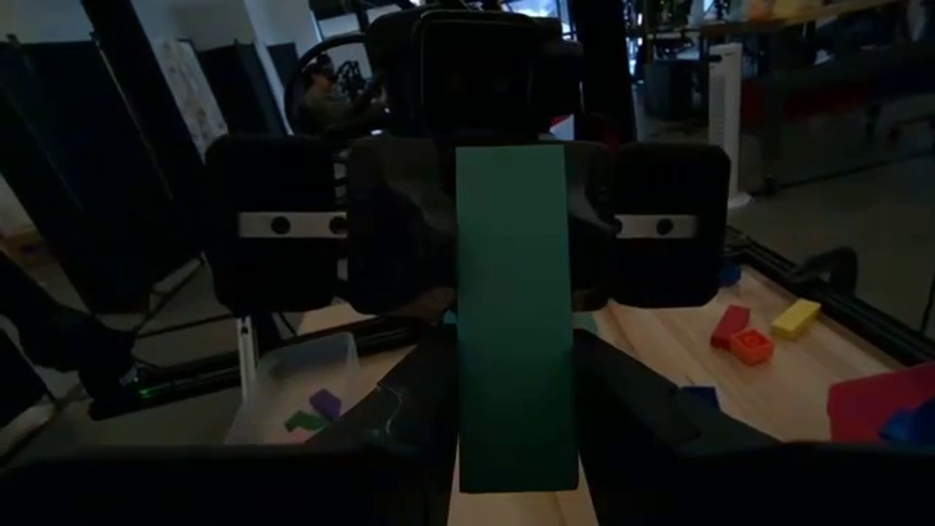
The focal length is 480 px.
Ignore everything else; how wide is the long green block seen at x=514, y=276 in inches? Reply in plain English.
The long green block seen at x=514, y=276: about 0.9 inches.
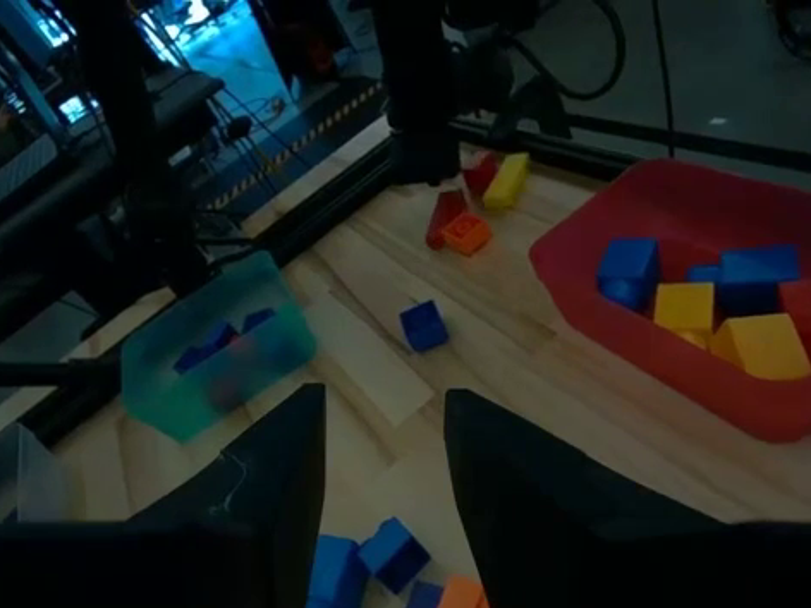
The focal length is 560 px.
Ignore everything else; how wide is the blue cube seen at x=392, y=552 in inches? Reply in plain English.
The blue cube seen at x=392, y=552: about 1.3 inches.
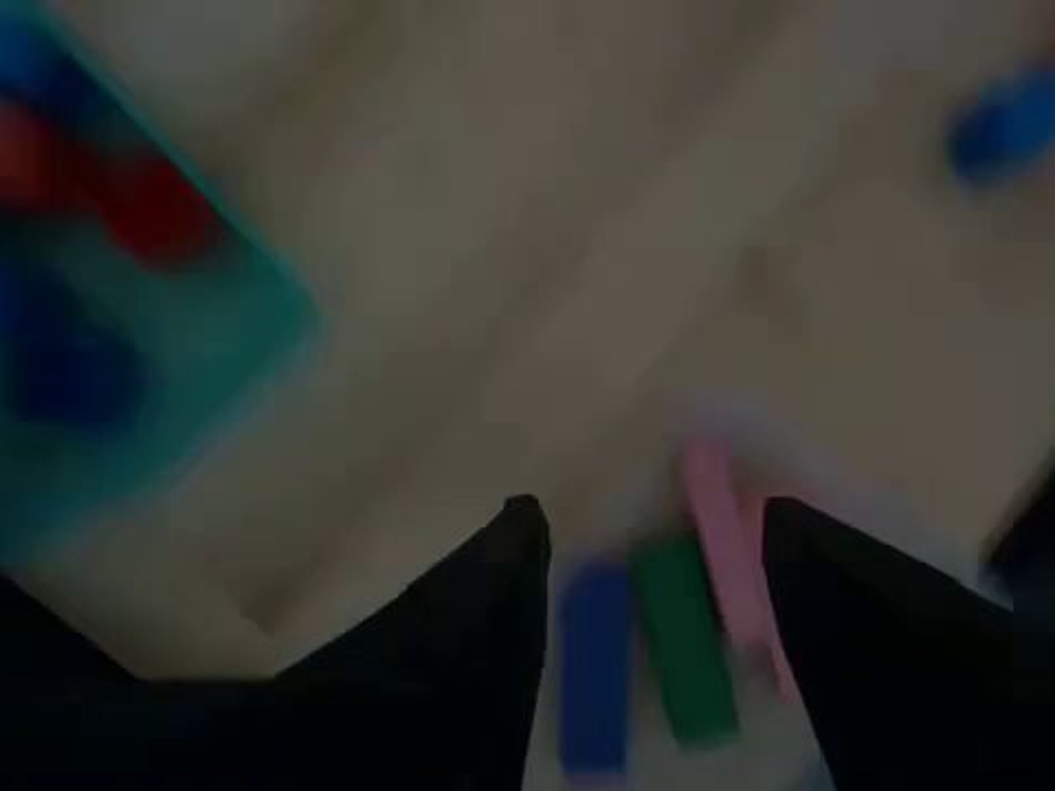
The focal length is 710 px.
Ignore everything else; how wide is the green block seen at x=667, y=561 in inches? Reply in plain English.
The green block seen at x=667, y=561: about 1.0 inches.
